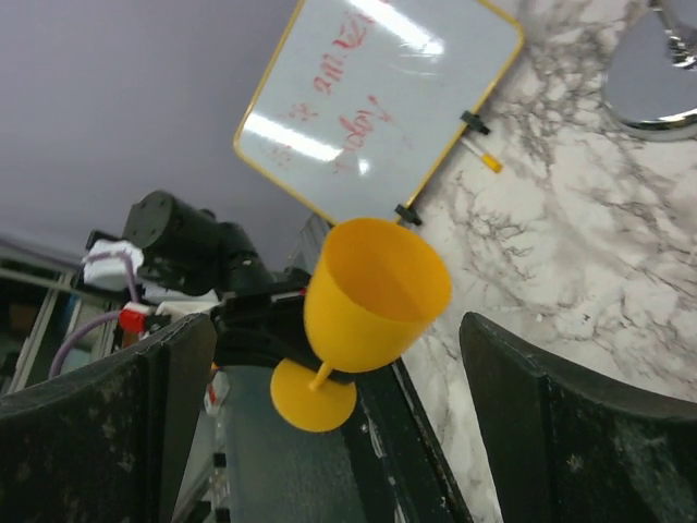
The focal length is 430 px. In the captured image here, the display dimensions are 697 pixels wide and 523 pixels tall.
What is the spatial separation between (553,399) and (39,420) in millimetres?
88

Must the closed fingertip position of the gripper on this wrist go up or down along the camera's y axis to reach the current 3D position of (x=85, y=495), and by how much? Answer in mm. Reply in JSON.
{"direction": "down", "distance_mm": 23}

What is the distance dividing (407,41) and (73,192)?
624 millimetres

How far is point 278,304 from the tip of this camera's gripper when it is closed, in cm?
23.9

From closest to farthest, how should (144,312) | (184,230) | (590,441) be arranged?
(590,441)
(144,312)
(184,230)

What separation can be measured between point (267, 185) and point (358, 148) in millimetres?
301

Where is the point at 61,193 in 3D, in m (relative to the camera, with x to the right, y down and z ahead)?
(-0.514, -0.126, 0.748)

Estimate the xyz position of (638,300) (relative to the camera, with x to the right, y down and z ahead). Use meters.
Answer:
(0.239, 0.030, 0.352)

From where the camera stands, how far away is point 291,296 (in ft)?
1.282

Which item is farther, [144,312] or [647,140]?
[647,140]

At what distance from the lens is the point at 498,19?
20.30 inches

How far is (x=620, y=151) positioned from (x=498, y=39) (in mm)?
221

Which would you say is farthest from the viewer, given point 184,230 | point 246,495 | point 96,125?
point 246,495

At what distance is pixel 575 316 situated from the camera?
1.283 ft

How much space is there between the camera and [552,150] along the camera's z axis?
1.532 feet

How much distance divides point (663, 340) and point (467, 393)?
196 mm

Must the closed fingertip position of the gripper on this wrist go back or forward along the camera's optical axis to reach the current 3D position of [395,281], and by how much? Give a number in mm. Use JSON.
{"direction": "forward", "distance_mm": 142}

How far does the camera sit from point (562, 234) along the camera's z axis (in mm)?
427

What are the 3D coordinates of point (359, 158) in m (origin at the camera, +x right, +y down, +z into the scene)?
(0.012, -0.152, 0.612)

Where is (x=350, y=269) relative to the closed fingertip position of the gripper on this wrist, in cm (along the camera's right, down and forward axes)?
(0.5, -1.6, 13.6)

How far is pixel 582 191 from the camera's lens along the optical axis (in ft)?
1.390

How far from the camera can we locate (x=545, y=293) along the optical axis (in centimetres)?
42.4

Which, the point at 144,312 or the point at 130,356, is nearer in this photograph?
the point at 130,356

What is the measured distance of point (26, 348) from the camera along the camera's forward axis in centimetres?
214.9

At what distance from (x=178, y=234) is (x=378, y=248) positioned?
186 mm

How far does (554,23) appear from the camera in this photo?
0.519m

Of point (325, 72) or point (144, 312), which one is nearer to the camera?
point (144, 312)
